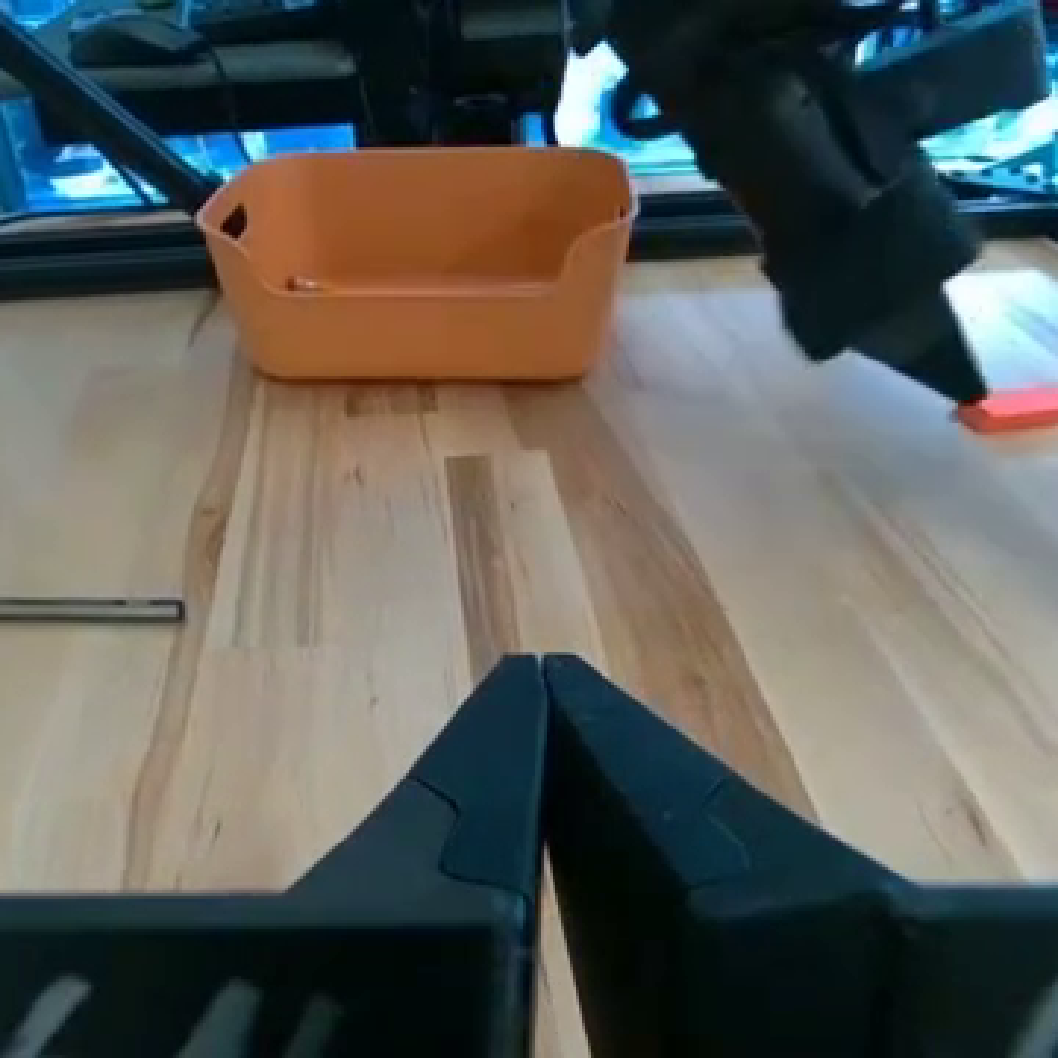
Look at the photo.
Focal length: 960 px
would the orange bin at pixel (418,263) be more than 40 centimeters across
No.
